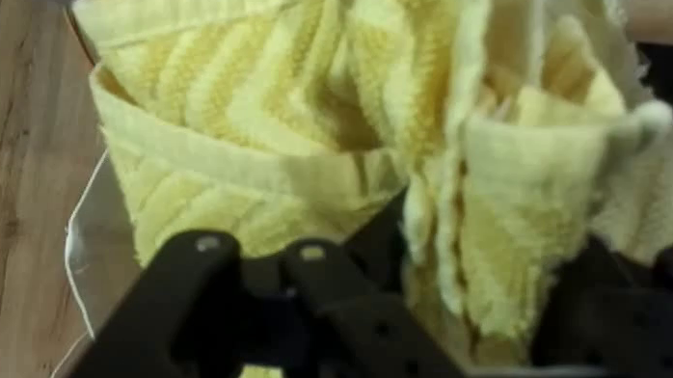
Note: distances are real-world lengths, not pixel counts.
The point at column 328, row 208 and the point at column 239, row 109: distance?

About 3 cm, straight-line.

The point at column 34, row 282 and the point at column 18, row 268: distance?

About 4 cm, straight-line.

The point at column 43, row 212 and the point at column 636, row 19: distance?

About 114 cm, straight-line.

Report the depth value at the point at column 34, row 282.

Depth: 123 cm.

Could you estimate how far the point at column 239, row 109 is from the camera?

16 cm or so.

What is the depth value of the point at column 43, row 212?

123 cm, roughly.

